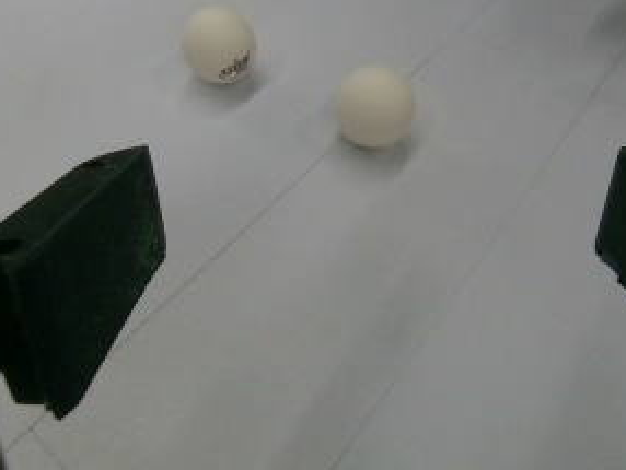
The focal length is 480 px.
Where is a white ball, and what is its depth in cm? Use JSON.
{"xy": [219, 40], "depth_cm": 24.3}
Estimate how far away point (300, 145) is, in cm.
24.5
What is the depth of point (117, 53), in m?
0.28
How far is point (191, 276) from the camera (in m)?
0.20
